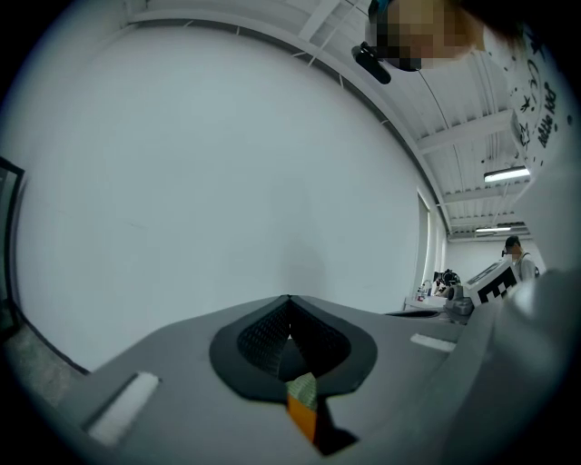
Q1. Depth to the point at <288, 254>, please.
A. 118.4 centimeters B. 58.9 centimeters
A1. B

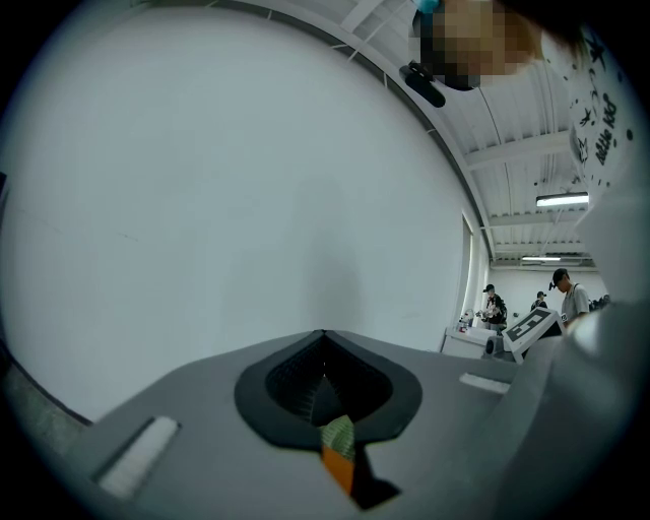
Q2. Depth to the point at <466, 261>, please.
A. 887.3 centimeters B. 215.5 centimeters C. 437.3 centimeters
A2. B

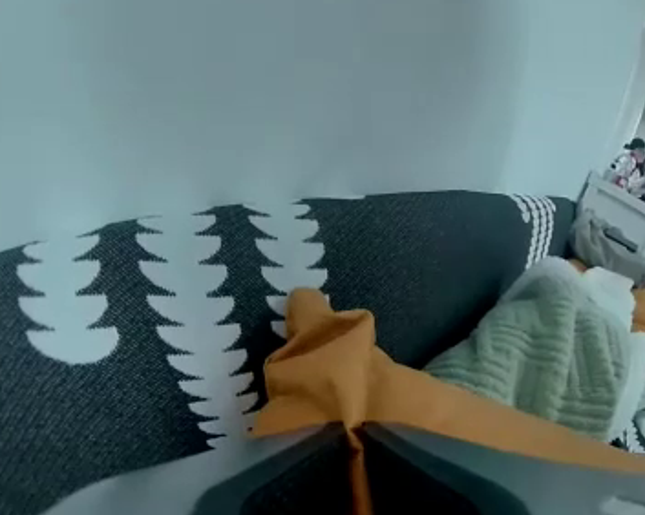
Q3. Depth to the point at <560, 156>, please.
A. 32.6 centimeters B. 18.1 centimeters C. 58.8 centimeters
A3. C

